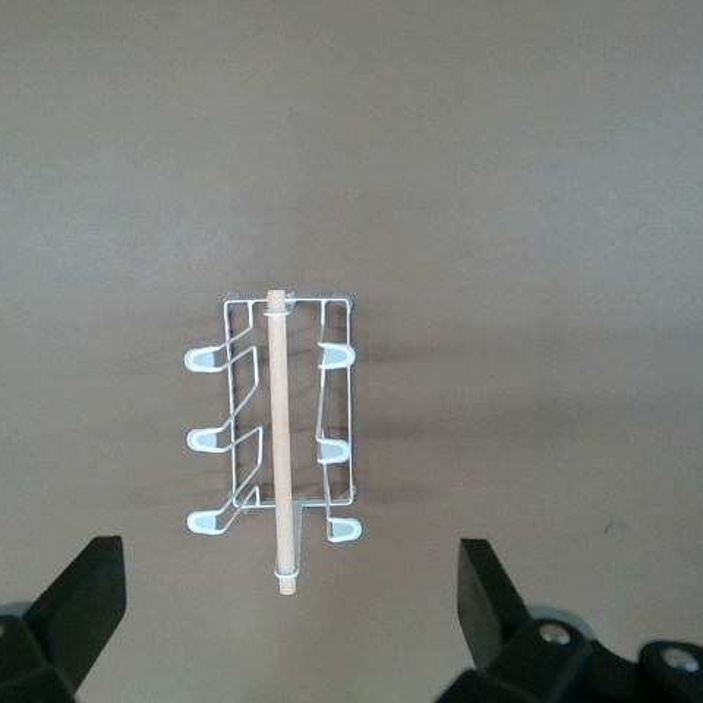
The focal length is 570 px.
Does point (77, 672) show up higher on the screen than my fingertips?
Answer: no
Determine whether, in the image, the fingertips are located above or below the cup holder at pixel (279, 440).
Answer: below
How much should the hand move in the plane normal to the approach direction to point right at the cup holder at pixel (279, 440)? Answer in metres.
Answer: 0.028m left, 0.027m down
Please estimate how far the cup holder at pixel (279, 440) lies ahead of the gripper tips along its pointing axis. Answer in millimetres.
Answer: 281mm
